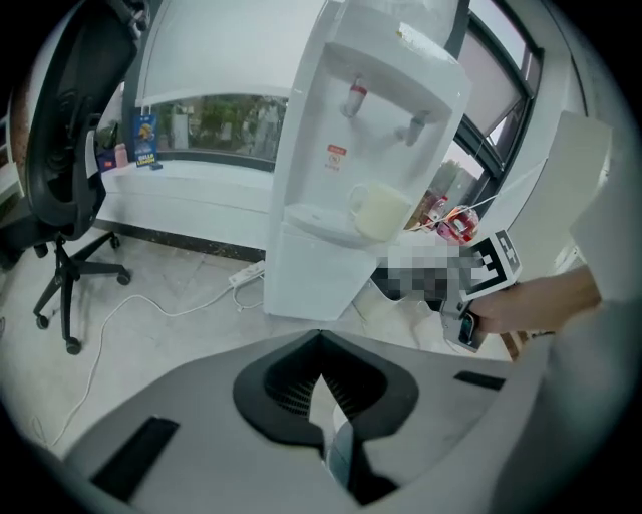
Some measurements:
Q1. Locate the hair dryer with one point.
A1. No hair dryer visible.

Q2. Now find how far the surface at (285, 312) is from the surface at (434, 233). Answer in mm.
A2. 979 mm.

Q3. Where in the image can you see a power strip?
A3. (247, 271)

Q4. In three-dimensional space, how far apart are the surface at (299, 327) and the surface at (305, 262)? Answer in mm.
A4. 325 mm.

